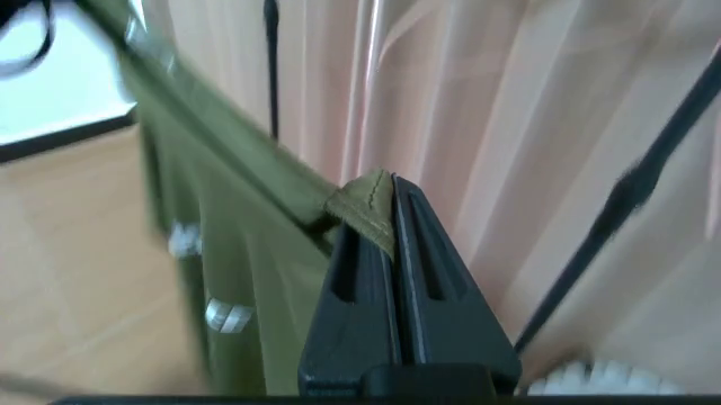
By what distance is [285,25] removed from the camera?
2.922 ft

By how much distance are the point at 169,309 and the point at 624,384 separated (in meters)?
1.139

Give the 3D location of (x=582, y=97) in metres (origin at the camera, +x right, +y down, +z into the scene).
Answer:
(0.359, -0.172, 0.582)

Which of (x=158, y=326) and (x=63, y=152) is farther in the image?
(x=63, y=152)

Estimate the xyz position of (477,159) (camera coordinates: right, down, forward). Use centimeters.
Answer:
(24.1, -9.2, 74.5)

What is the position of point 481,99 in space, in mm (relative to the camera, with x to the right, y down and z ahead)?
(226, -193, 672)

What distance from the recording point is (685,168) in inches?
21.45

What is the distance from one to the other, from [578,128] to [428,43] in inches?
12.22

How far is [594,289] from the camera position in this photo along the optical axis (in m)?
0.743

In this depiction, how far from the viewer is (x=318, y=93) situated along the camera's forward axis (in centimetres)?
92.5

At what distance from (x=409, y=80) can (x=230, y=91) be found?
0.675m

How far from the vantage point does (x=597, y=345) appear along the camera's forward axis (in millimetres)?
673

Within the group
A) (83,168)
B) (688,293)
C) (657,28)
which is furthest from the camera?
(83,168)

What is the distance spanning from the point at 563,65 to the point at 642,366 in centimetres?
54.3

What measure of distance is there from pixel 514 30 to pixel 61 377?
4.283 ft

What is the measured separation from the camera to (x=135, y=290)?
113.0cm

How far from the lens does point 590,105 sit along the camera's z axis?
1.902 ft

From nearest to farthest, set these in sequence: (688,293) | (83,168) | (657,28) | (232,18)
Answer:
(657,28), (688,293), (232,18), (83,168)

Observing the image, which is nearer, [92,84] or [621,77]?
[621,77]

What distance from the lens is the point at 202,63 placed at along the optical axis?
1.224 meters

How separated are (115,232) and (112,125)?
2.597ft

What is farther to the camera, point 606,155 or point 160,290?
point 160,290

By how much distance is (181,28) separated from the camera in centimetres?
118.6
